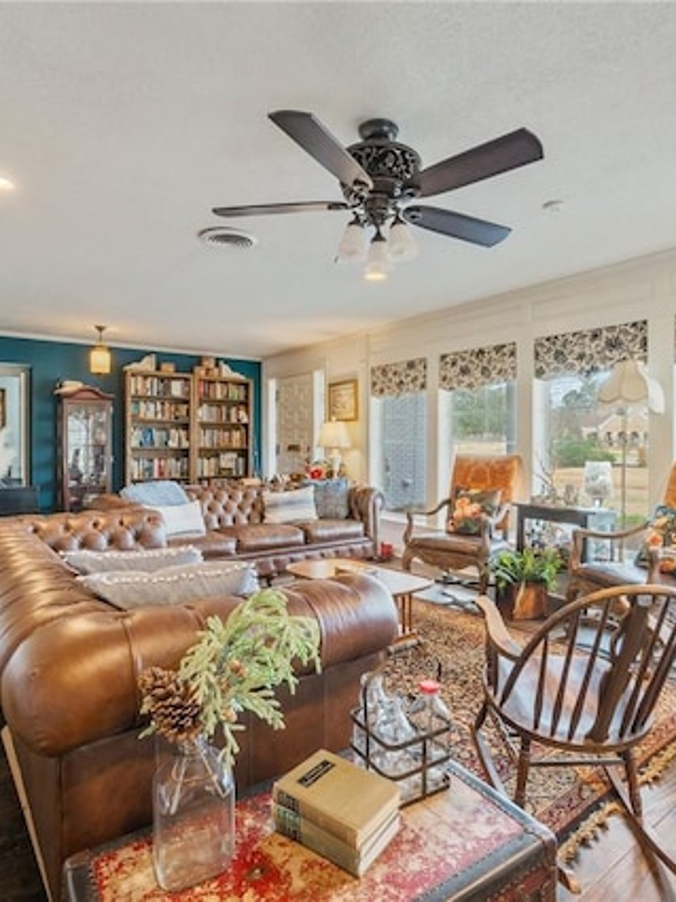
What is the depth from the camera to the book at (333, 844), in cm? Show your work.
Opposite edges: (273, 821), (399, 829)
Actual span parallel to the image plane ≈ 23.4 cm
Span in pixels = √((399 − 273)² + (829 − 821)²) = 126 px
Focal length ≈ 560 px
Distance = focal length × actual span / span in pixels = 560 × 23.4 / 126 = 104.0 cm
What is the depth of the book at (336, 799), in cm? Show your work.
Opposite edges: (287, 773), (385, 823)
Actual span parallel to the image plane ≈ 21.0 cm
Span in pixels = √((385 − 287)² + (823 − 773)²) = 110 px
Distance = focal length × actual span / span in pixels = 560 × 21.0 / 110 = 106.9 cm
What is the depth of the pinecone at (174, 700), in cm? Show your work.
Opposite edges: (170, 669), (170, 742)
Actual span parallel to the image plane ≈ 13.3 cm
Span in pixels = 742 − 669 = 73 px
Distance = focal length × actual span / span in pixels = 560 × 13.3 / 73 = 102.0 cm
